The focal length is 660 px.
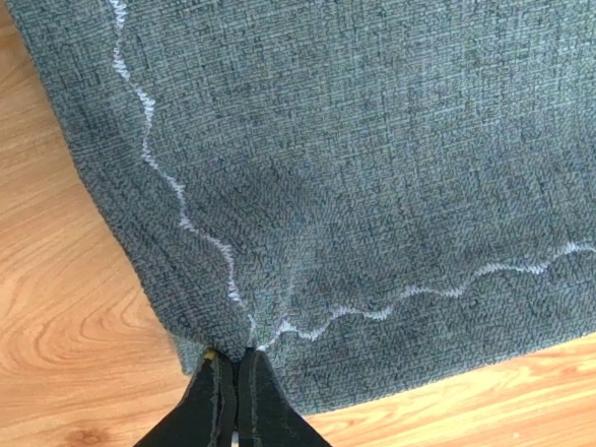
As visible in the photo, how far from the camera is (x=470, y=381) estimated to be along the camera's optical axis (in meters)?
0.254

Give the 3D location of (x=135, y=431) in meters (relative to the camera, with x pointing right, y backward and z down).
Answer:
(-0.060, -0.233, 0.076)

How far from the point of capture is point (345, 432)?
0.849 feet

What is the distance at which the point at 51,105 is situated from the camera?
0.148 metres

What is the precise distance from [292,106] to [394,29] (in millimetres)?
29

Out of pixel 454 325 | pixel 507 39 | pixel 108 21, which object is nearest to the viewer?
pixel 108 21

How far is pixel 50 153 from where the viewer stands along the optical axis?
0.163m

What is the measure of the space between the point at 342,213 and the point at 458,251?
0.036 metres

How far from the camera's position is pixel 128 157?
0.515ft

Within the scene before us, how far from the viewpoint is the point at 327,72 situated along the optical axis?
0.160m

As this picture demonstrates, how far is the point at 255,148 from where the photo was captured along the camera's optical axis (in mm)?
164

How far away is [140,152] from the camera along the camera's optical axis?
0.516 feet

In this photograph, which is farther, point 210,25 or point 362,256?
point 362,256

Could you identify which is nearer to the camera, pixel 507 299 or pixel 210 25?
pixel 210 25

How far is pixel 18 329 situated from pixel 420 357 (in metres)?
0.121

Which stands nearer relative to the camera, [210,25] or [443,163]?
[210,25]

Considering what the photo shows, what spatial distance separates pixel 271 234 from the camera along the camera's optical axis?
0.557 ft

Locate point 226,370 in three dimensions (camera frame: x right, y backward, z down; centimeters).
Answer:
(-1.4, -12.6, 2.9)

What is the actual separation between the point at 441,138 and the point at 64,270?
4.31 inches

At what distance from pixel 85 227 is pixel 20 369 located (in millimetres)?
62

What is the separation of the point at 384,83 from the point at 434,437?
0.550 ft

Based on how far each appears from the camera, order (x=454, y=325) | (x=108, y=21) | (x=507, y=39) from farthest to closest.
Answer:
(x=454, y=325)
(x=507, y=39)
(x=108, y=21)

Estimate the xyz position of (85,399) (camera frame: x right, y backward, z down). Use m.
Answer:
(-0.073, -0.218, 0.061)
